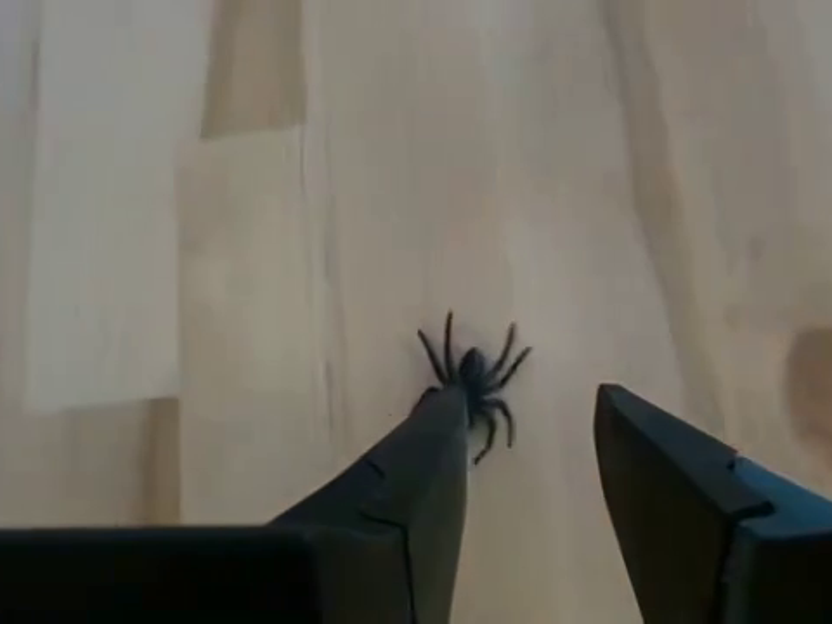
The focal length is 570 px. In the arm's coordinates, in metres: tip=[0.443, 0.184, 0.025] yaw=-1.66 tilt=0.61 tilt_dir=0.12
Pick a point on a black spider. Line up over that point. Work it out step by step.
Black spider: pixel (481, 382)
Spot straight below the gripper: (545, 416)
Offset right in the picture ≈ -0.016 m
Offset up in the picture ≈ 0.009 m
Picture right, in the arm's axes = (cos(yaw), sin(yaw)) = (cos(-1.66), sin(-1.66)) = (-0.089, -0.996)
Picture up, in the arm's axes = (-sin(yaw), cos(yaw)) = (0.996, -0.089)
Move = offset right × picture right + offset up × picture up = -0.016 × (-0.089, -0.996) + 0.009 × (0.996, -0.089) = (0.010, 0.015) m
New position = tip + move = (0.443, 0.184) + (0.010, 0.015) = (0.453, 0.199) m
Distance to move = √(0.010² + 0.015²) = 0.018 m
Lined up before moving (within 0.02 m)? 0.018 < 0.02, so yes
